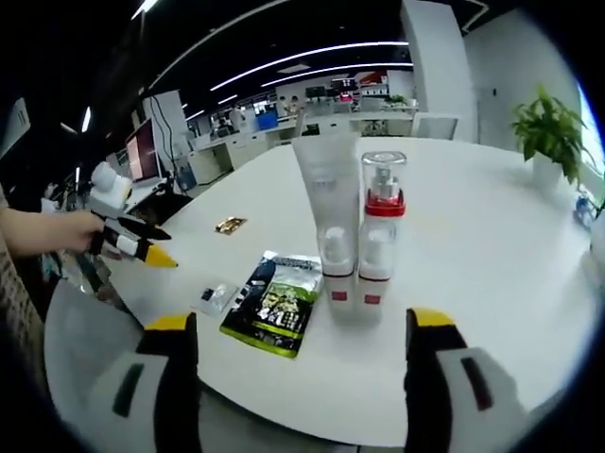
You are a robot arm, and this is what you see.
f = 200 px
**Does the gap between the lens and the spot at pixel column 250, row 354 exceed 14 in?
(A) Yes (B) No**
(B) No

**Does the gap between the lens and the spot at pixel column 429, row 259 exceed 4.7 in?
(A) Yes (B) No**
(A) Yes

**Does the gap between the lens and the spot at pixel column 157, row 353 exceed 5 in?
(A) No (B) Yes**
(A) No

